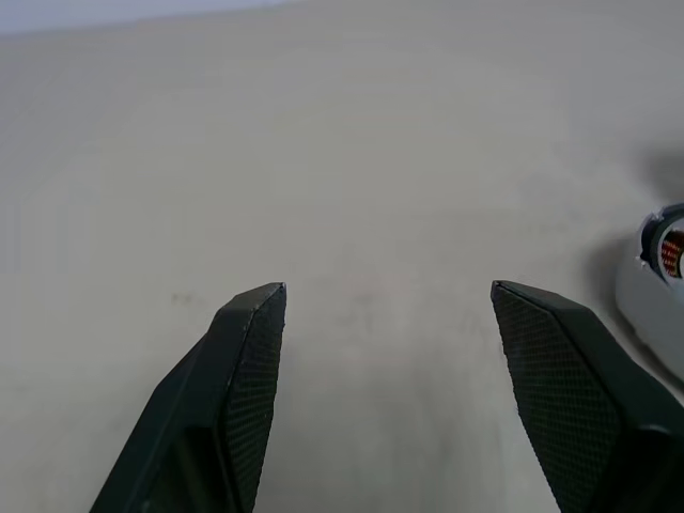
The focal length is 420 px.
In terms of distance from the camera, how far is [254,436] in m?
0.07

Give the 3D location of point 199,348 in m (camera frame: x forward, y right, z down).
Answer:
(0.070, -0.024, 0.015)

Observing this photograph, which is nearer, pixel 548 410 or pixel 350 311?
pixel 548 410

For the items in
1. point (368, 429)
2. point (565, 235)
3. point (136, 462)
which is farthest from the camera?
point (565, 235)

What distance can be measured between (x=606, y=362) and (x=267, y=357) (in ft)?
0.19

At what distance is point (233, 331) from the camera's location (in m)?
0.07

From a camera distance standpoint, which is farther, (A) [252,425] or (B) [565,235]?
(B) [565,235]

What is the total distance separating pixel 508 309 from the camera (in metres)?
0.10

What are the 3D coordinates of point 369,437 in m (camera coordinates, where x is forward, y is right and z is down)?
(0.134, 0.009, 0.058)

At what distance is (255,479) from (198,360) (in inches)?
0.96

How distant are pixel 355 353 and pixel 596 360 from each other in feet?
0.33

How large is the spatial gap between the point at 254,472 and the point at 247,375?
0.72 inches

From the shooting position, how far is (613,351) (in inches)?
2.60

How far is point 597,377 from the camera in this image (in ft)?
0.20

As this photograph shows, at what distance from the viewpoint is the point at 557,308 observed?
3.02 inches

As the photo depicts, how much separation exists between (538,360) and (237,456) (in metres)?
0.06

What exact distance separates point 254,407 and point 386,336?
9.5 cm

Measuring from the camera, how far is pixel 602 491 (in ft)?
0.20

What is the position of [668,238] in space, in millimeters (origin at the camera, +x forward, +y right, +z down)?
(160, 125, -7)

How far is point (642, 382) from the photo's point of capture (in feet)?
0.20

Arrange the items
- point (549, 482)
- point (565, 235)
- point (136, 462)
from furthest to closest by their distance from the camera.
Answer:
1. point (565, 235)
2. point (549, 482)
3. point (136, 462)

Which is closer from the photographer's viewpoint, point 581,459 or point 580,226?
point 581,459

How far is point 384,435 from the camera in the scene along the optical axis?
0.14m
